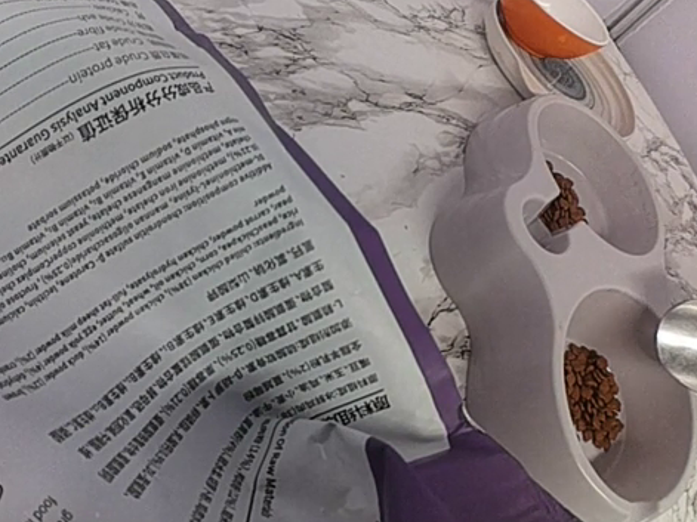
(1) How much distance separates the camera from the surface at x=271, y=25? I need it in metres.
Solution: around 0.311 m
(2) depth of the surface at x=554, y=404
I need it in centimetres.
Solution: around 20.5 cm
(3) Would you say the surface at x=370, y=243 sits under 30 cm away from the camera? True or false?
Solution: true
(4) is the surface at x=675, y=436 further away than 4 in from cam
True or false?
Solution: true
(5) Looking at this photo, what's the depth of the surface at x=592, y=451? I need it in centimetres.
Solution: around 26.0 cm
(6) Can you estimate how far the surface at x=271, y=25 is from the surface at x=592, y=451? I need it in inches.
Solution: around 13.5 in
